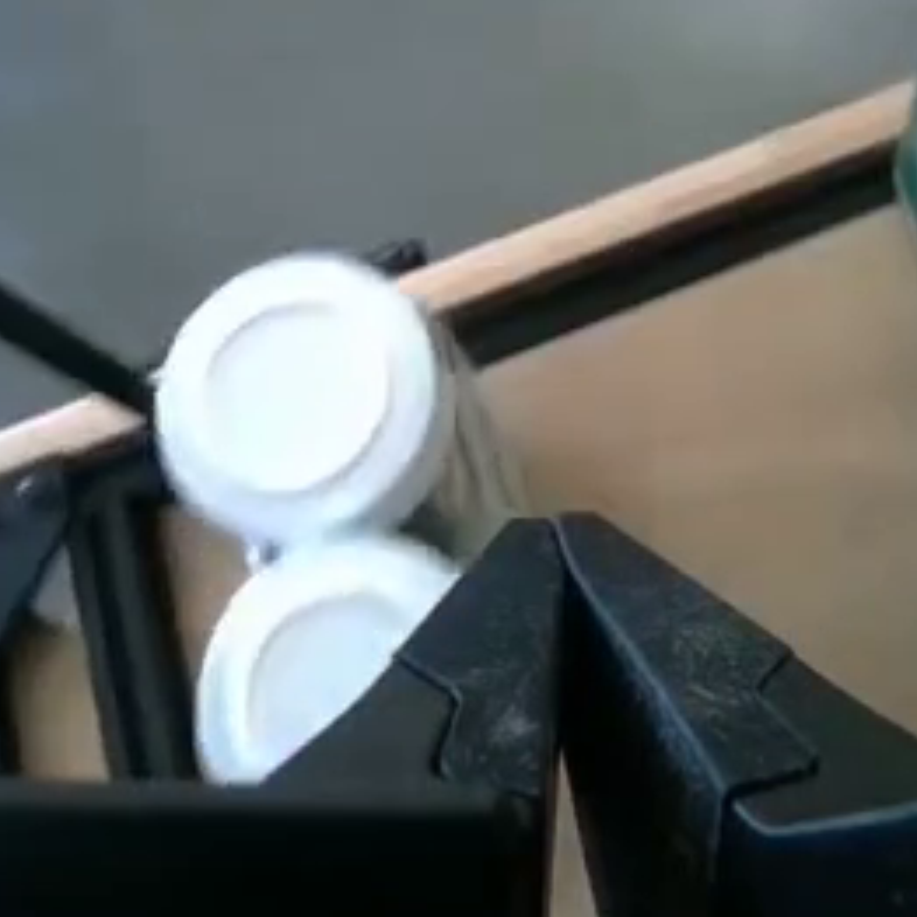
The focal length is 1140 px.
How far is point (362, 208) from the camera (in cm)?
127.5
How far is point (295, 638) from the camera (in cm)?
15.8
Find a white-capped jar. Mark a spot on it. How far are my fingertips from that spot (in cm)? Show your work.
Where the fingertips would meet: pixel (539, 571), depth ≈ 11.0 cm
White-capped jar: pixel (323, 418), depth ≈ 16.8 cm
Forward = object depth - fingertip depth = 16.8 - 11.0 = 5.8 cm
Right of the fingertips ≈ -2.6 cm
Down from the fingertips ≈ -1.2 cm
Total distance = sqrt(forward^2 + right^2 + down^2) = sqrt(5.8^2 + (-2.6)^2 + (-1.2)^2) = 6.5 cm
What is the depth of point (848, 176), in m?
0.30
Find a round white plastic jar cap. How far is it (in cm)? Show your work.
Location: (323, 614)
Edges: (197, 744), (400, 541)
Span in pixels = sqrt((400 - 197)^2 + (744 - 541)^2) = 287 px
True span ≈ 4.0 cm
Distance = focal length * true span / span in pixels = 1140 * 4.0 / 287 = 15.9 cm
